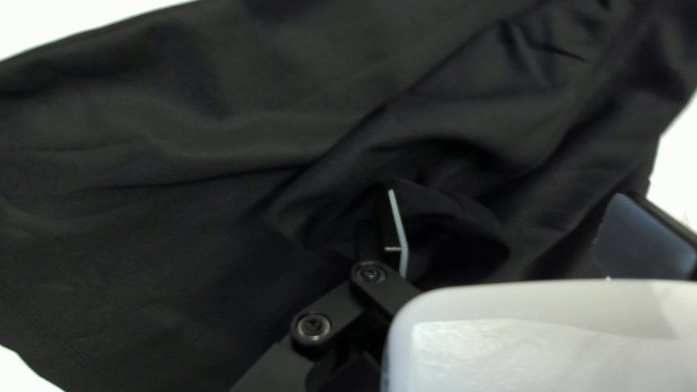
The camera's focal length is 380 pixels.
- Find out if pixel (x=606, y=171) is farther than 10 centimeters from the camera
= Yep
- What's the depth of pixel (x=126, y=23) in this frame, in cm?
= 13.5
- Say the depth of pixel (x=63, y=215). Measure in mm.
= 159
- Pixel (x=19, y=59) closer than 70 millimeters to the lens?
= Nope
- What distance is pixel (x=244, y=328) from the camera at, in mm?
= 221
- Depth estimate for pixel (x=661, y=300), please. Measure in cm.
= 7.6
